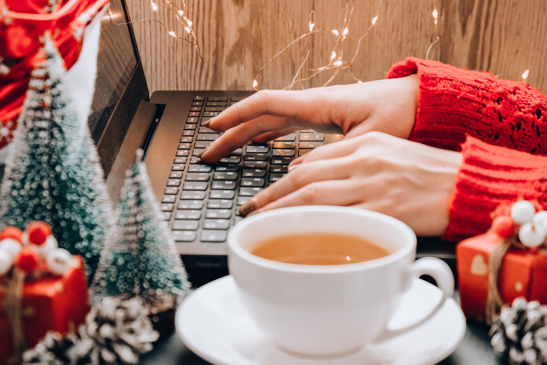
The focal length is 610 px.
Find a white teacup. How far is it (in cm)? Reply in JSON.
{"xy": [329, 288], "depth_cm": 30.9}
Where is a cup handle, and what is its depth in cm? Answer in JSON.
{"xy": [442, 284], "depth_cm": 33.5}
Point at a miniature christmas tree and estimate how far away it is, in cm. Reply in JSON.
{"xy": [140, 247], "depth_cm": 34.1}
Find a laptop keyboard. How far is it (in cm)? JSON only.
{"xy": [225, 179], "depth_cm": 51.5}
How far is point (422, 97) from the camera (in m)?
0.56
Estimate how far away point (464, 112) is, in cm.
54.9
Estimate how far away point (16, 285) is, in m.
0.30
